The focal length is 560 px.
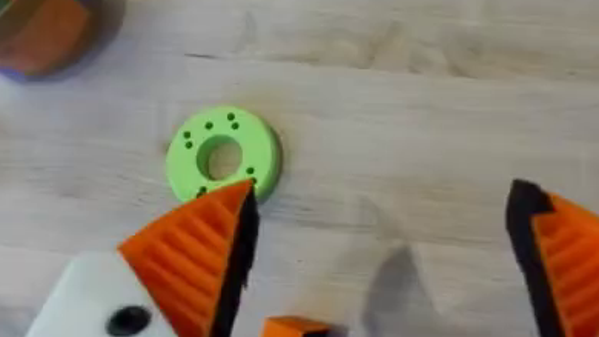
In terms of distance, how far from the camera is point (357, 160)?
0.448m

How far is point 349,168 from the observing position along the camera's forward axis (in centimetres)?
44.8

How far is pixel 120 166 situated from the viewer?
495mm

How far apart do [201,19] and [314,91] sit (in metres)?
0.126

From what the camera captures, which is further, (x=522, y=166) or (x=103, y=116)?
(x=103, y=116)

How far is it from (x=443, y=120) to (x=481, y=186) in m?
0.061

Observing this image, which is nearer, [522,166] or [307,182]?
[522,166]

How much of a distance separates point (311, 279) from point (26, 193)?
10.09 inches

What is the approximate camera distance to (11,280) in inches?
19.38

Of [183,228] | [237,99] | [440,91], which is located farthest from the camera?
[237,99]

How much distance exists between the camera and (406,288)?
41.5 centimetres

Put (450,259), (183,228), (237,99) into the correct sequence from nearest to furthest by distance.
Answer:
(183,228) < (450,259) < (237,99)

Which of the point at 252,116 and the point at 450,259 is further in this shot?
the point at 252,116

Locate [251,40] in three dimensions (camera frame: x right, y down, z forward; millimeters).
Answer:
(-40, -110, 496)

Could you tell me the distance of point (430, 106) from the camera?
0.444 meters

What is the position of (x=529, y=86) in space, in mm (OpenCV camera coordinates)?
(183, -65, 429)

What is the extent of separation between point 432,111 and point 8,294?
374 mm

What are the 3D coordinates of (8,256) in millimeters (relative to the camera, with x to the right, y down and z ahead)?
(-237, 72, 499)

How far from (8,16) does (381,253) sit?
323 millimetres

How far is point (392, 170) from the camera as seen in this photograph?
1.441 ft

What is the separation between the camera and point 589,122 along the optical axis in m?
0.411

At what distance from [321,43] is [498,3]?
0.152m

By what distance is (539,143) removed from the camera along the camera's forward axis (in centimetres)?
41.6
